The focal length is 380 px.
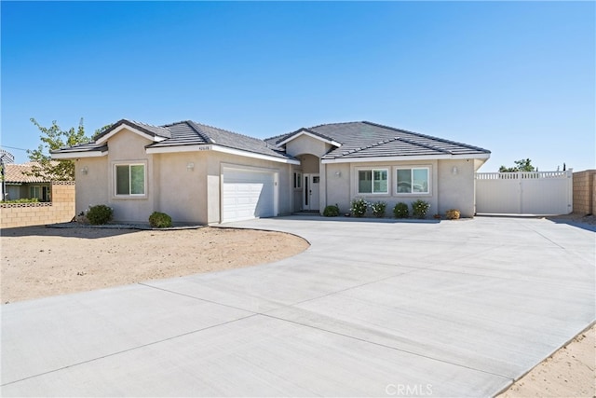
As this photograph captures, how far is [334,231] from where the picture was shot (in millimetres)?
14016

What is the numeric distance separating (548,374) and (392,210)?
17030 mm

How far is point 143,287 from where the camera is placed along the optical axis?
643 cm

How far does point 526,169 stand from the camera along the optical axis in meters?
49.4

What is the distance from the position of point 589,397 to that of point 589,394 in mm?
52

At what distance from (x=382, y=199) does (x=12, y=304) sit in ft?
57.2

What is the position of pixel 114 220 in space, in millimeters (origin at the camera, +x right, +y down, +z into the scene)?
(-8630, 1005, 17656)

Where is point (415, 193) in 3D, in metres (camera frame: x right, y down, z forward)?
(6.21, -0.29, 19.84)

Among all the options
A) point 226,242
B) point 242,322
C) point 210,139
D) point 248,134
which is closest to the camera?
point 242,322

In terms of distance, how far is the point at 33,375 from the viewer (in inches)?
131

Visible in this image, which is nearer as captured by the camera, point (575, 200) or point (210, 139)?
point (210, 139)

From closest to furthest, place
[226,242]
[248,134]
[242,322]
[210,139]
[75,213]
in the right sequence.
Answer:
1. [242,322]
2. [226,242]
3. [210,139]
4. [75,213]
5. [248,134]

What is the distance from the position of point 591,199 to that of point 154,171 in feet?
70.2

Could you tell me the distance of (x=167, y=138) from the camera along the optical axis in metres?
16.9

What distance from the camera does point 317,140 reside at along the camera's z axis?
22.3 metres

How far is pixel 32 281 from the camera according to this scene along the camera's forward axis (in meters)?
7.07

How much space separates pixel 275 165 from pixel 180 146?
6.69 meters

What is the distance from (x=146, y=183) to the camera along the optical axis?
55.4 ft

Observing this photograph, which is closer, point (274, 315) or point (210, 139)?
point (274, 315)

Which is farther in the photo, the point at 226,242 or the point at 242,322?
the point at 226,242

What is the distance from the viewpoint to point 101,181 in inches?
715

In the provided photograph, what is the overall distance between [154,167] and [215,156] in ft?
9.29

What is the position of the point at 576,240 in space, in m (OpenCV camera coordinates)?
(8.50, 1.28, 11.47)
